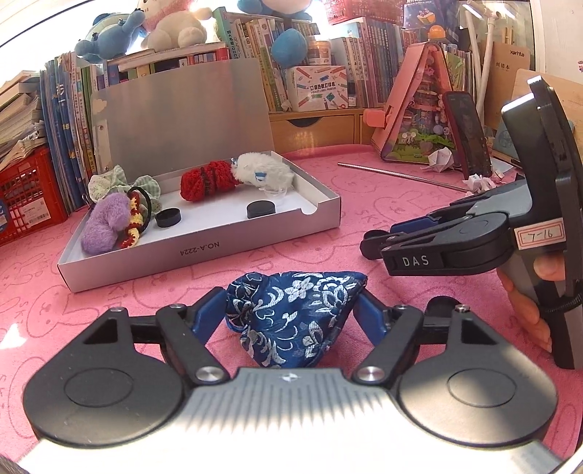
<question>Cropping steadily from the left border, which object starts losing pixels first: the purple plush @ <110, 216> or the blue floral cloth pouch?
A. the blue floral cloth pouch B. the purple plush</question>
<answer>B</answer>
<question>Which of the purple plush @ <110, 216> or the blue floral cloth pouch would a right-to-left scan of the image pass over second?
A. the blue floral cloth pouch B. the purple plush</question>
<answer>B</answer>
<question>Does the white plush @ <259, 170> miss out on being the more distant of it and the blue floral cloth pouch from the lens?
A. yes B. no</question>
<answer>B</answer>
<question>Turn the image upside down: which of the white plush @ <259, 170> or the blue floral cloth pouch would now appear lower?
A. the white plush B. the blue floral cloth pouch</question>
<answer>A</answer>
